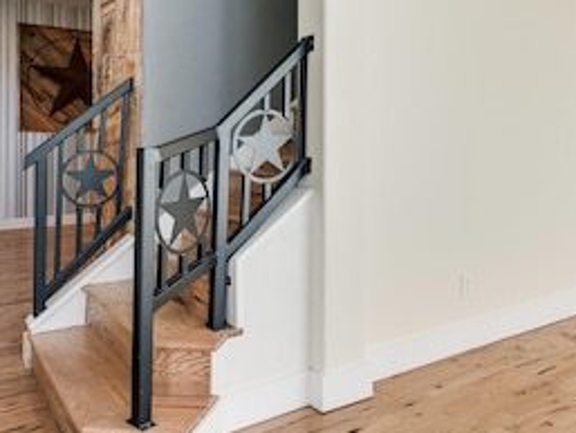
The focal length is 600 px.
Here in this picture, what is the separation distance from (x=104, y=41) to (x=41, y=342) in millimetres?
1679

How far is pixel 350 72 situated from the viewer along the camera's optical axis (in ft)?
8.07

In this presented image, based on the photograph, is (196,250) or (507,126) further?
(507,126)

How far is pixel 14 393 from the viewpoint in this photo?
280 cm

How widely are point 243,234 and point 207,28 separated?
1389 mm

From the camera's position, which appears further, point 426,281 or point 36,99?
point 36,99

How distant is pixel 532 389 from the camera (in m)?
2.68

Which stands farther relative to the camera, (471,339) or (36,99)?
(36,99)

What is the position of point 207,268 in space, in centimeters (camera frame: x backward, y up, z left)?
(-231, -18, 29)

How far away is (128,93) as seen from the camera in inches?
124

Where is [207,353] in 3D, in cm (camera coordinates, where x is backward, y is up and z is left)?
(-230, -48, 28)

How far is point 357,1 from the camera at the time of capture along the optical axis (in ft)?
7.94

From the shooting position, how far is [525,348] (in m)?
3.17

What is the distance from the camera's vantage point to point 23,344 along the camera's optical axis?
322cm

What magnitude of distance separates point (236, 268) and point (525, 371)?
60.2 inches

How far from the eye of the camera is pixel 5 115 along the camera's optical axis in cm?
733

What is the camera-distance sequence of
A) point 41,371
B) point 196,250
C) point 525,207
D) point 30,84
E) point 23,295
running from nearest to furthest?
point 196,250, point 41,371, point 525,207, point 23,295, point 30,84

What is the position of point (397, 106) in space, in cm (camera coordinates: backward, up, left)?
(-279, 54, -54)

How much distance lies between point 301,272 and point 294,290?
0.25 ft

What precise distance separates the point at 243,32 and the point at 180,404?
2043 millimetres

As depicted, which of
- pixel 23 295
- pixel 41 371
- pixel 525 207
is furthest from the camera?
pixel 23 295

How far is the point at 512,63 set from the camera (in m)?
3.20

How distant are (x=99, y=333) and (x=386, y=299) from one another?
1.34 meters
